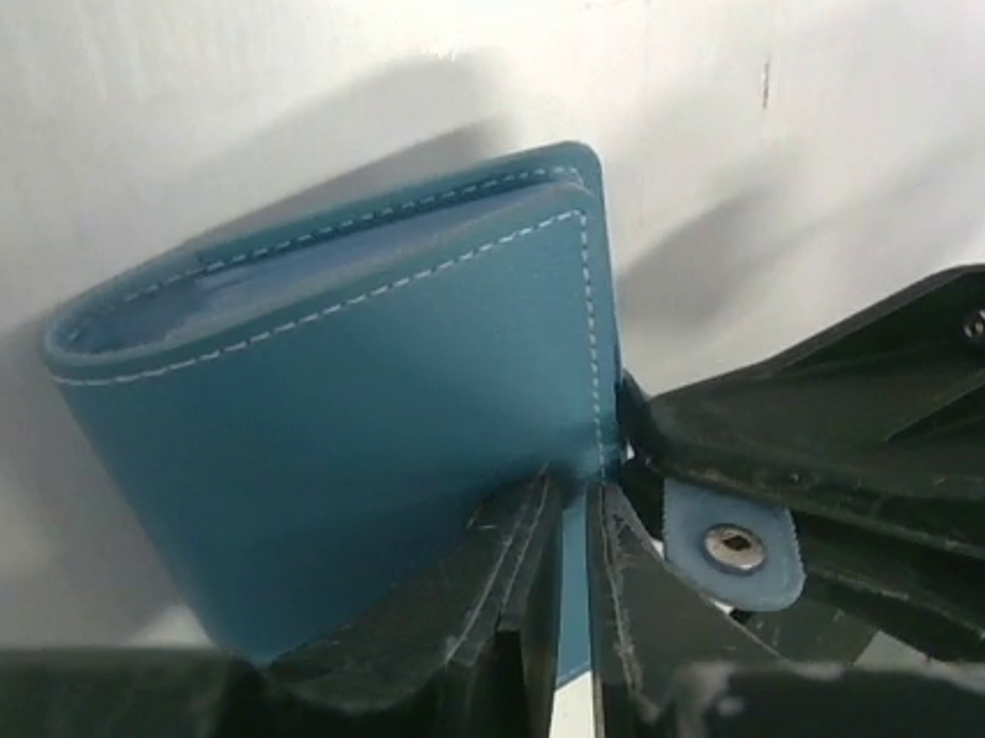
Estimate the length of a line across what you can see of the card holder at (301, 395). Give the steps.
True size ≈ 7.0 cm
Opposite edges: (147, 526), (613, 395)
Size in the image = √((613 - 147)² + (526 - 395)²) = 484 px
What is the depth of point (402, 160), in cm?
14.4
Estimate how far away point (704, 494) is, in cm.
14.8
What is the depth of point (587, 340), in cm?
13.9
